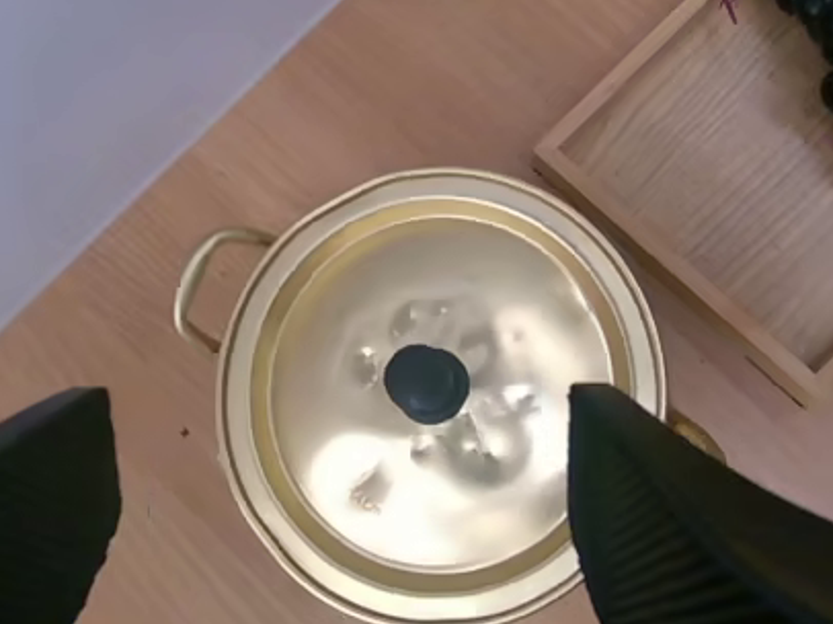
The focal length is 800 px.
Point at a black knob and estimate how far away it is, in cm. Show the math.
Position in the image: (425, 380)
Endpoints: (397, 352), (456, 411)
Span in the image = sqrt((456 - 397)^2 + (411 - 352)^2) = 83 px
Actual span: about 2.4 cm
Depth = focal length * actual span / span in the image = 800 * 2.4 / 83 = 23.1 cm
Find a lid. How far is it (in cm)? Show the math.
Position in the image: (417, 329)
Endpoints: (327, 597), (537, 191)
Span in the image = sqrt((537 - 327)^2 + (597 - 191)^2) = 457 px
Actual span: about 13.7 cm
Depth = focal length * actual span / span in the image = 800 * 13.7 / 457 = 24.0 cm
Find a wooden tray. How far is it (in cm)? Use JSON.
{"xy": [704, 150], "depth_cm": 30.6}
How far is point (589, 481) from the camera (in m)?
0.102
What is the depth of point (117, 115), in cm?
33.1
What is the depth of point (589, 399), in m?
0.106
